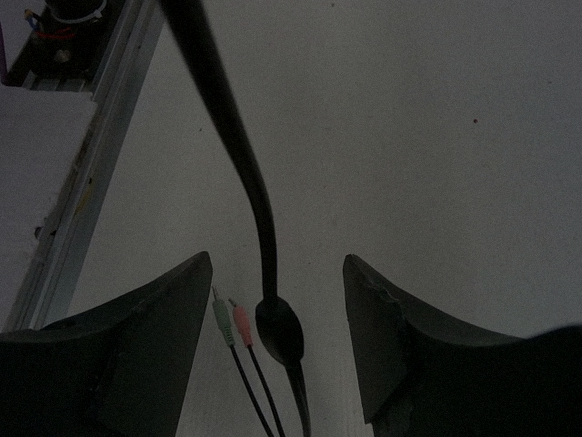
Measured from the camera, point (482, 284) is 277 mm away.
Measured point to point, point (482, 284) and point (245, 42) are 358 mm apart.
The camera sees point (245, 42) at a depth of 415 mm.
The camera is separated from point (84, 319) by 80 mm.
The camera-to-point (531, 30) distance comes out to 408 mm.
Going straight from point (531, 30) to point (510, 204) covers 246 mm.
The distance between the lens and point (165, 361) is 98 mm.
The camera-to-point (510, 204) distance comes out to 308 mm.
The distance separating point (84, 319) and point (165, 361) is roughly 27 mm.
